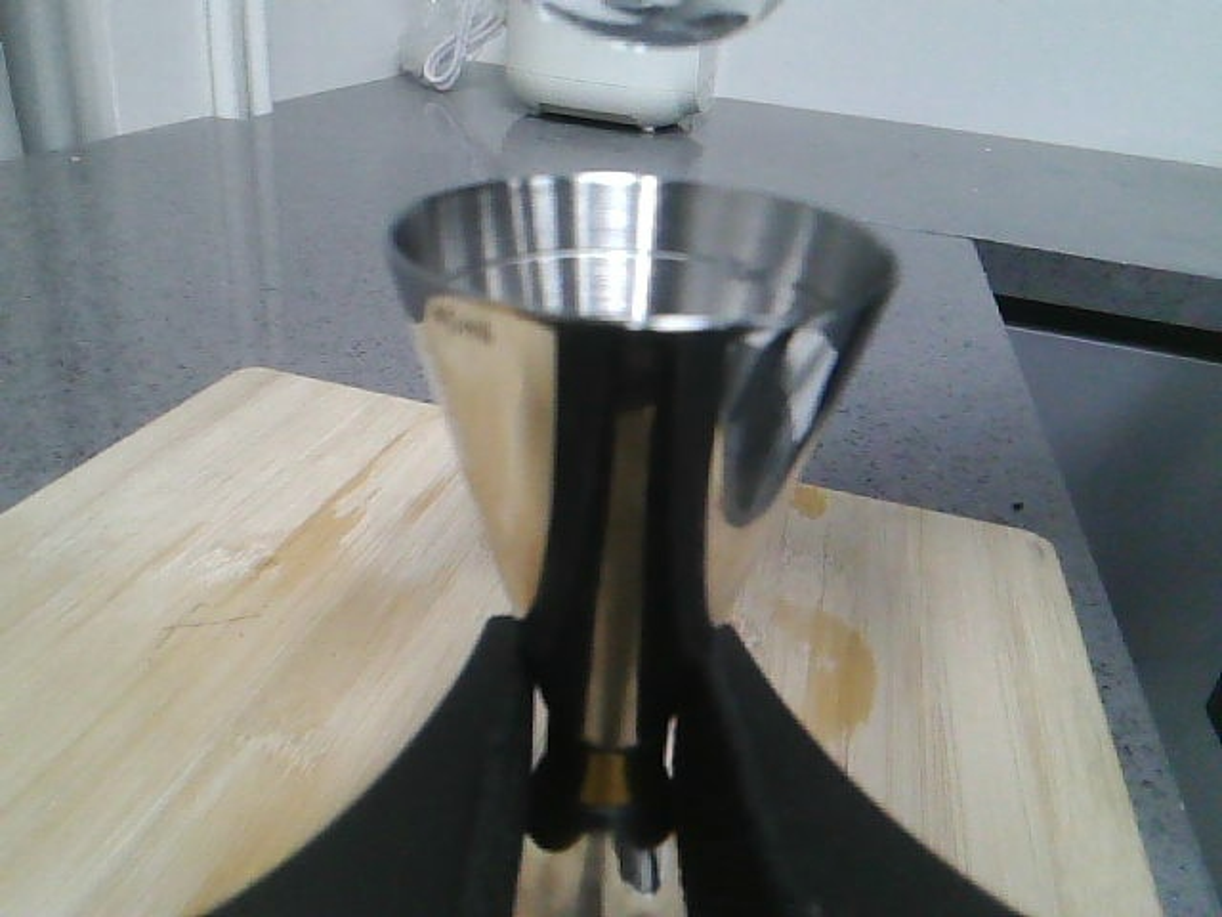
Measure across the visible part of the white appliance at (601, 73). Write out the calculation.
True size ≈ 21.2 cm
Endpoints: (506, 49), (712, 101)
Apparent size = √((712 − 506)² + (101 − 49)²) = 212 px
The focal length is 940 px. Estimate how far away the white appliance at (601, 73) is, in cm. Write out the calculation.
Depth = focal length × true size / apparent size = 940 × 21.2 / 212 = 94.0 cm
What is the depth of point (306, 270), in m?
0.49
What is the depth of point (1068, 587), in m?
0.29
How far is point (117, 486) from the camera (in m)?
0.26
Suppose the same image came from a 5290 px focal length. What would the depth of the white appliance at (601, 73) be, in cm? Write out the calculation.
Depth = focal length × true size / apparent size = 5290 × 21.2 / 212 = 529.0 cm
